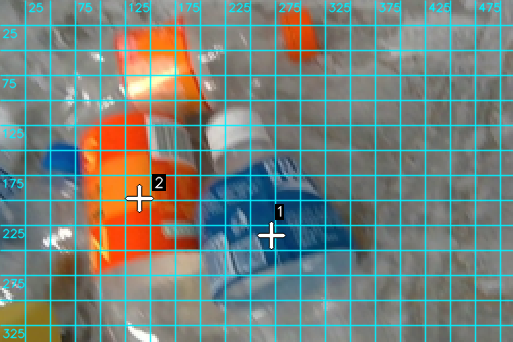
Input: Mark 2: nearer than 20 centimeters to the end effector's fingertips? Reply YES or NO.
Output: YES
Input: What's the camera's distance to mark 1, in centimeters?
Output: 19.2
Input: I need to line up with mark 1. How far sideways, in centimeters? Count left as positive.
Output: +0.6
